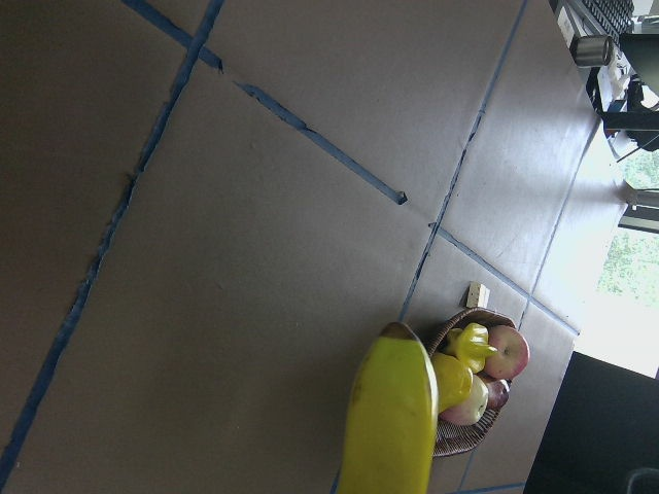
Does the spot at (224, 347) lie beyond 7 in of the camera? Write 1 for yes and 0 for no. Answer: 1
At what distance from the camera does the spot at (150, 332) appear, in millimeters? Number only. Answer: 383
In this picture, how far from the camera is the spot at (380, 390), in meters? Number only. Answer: 0.127
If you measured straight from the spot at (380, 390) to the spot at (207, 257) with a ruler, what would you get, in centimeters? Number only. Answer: 30.2
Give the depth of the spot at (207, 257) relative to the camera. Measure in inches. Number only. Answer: 15.9
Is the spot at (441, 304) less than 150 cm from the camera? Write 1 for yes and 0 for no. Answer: 1
